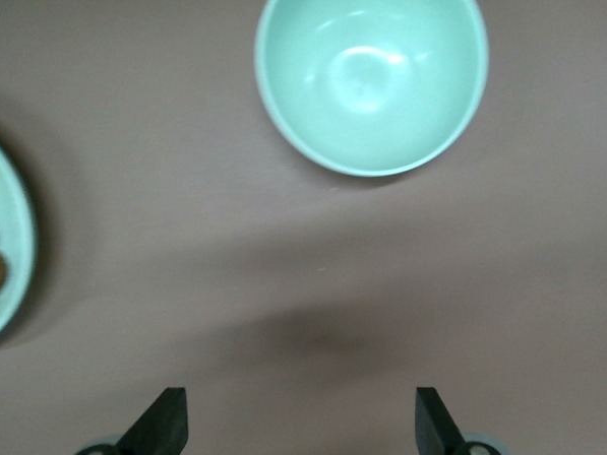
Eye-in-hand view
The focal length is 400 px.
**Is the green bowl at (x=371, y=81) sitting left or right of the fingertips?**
Right.

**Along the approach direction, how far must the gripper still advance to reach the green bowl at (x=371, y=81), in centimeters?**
Approx. 12.7 centimetres.

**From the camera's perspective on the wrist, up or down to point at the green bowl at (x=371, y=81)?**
Up.

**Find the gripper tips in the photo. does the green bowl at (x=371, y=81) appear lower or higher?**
Higher.

